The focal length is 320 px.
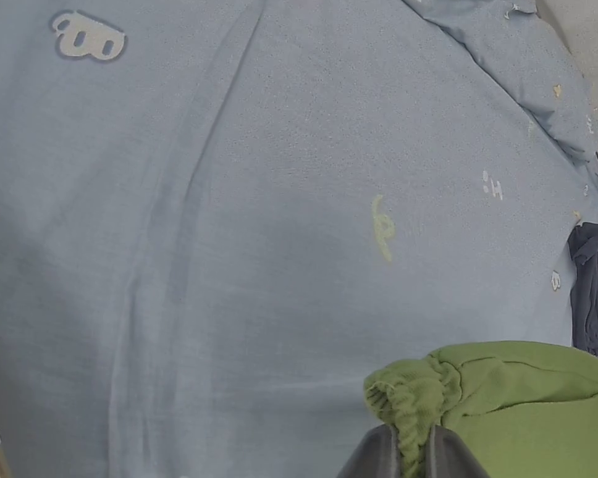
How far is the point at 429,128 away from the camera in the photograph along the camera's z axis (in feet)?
0.99

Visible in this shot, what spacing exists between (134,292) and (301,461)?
0.13 metres

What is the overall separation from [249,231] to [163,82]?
10.5 cm

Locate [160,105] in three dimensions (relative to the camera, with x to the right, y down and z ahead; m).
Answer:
(-0.084, -0.076, 0.186)

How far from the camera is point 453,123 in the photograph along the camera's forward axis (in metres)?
0.33

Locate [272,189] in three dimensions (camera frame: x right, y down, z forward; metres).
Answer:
(-0.017, -0.031, 0.209)

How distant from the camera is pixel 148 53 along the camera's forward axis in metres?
0.19

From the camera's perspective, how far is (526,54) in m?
0.42

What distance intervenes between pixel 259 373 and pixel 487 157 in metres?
0.36

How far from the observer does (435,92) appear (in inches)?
12.71

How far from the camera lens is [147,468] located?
138mm

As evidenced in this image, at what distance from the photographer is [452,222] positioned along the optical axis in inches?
11.35

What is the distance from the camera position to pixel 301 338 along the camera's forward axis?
0.20 metres

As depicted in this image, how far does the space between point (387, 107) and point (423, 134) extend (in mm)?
49

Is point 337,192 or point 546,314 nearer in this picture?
point 337,192

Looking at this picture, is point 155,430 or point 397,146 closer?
point 155,430

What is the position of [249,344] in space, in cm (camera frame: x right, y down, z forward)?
(-2.9, 5.8, 18.0)

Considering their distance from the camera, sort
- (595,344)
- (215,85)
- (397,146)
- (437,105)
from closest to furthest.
(215,85), (397,146), (437,105), (595,344)

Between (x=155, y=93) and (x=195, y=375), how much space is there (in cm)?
15.7

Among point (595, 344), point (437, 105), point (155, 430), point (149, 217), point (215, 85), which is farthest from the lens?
point (595, 344)

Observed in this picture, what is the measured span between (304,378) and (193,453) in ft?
0.25

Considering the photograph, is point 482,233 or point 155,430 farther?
point 482,233

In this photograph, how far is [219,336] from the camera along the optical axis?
0.572 ft
